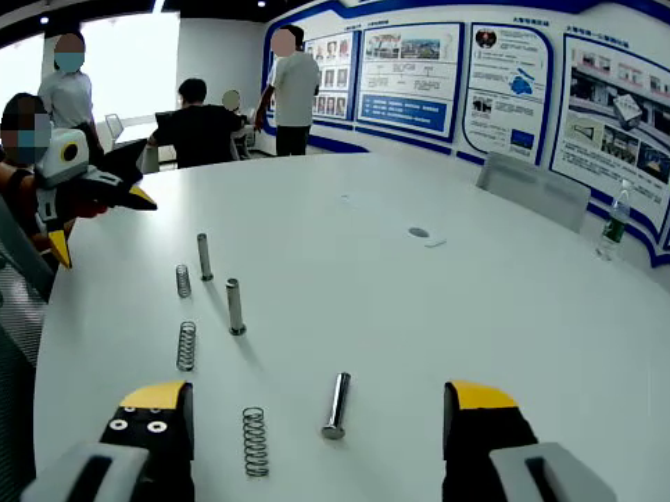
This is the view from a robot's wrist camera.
| camera-to-point (351, 60) distance | 2637 mm |
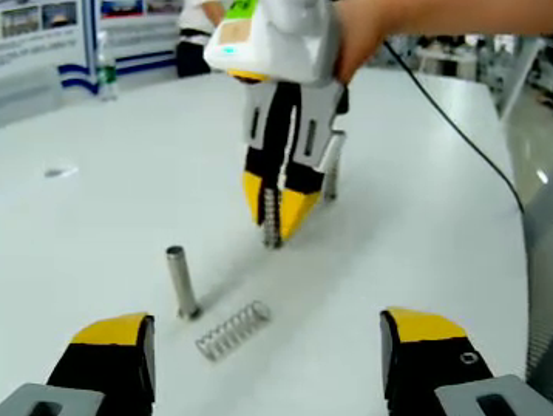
| camera-to-point (45, 173) distance | 416 mm |
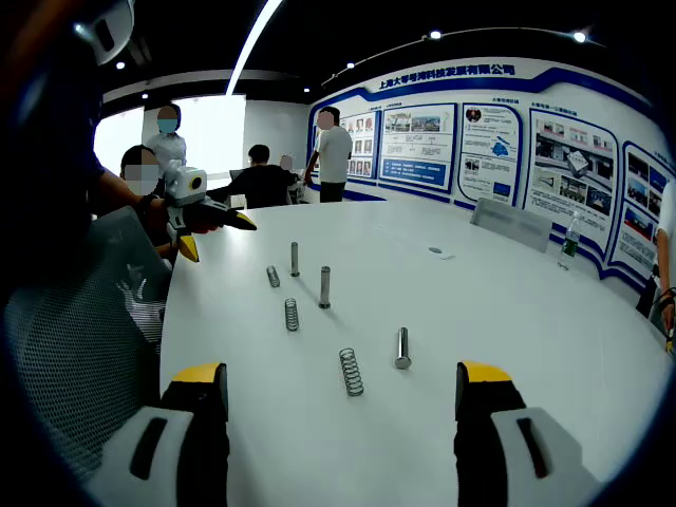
| camera-to-point (407, 98) distance | 2163 mm |
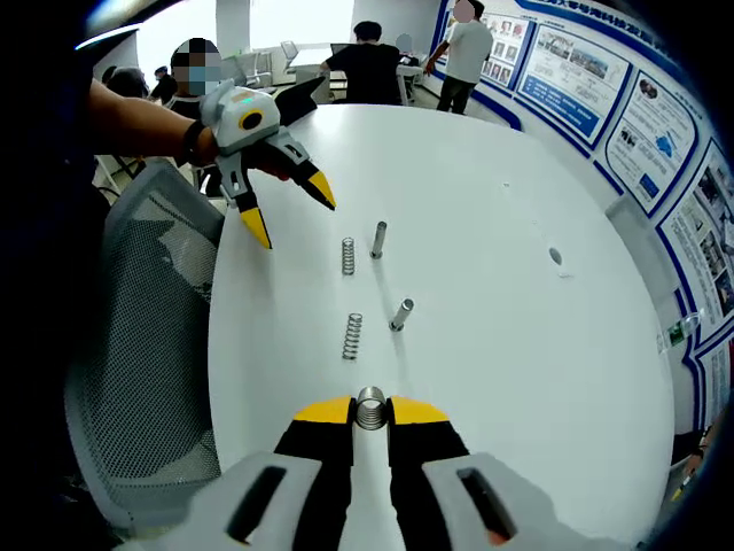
| camera-to-point (500, 303) distance | 308 mm |
